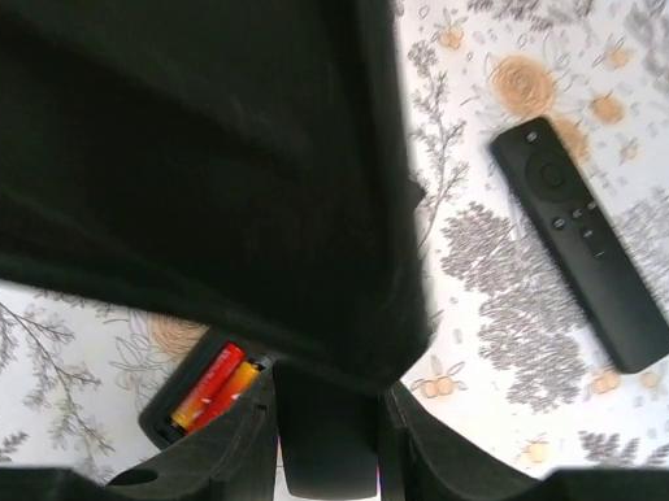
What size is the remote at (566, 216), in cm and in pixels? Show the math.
Actual size: about 14.8 cm
Edges: (515, 127), (652, 363)
Apparent size = sqrt((652 - 515)^2 + (363 - 127)^2) = 273 px
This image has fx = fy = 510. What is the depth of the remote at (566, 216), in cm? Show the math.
Depth = focal length * actual size / apparent size = 510 * 14.8 / 273 = 27.6 cm
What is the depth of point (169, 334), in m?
0.253
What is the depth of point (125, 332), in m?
0.250
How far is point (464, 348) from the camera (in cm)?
27.1
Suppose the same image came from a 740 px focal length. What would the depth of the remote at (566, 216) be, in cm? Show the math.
Depth = focal length * actual size / apparent size = 740 * 14.8 / 273 = 40.1 cm
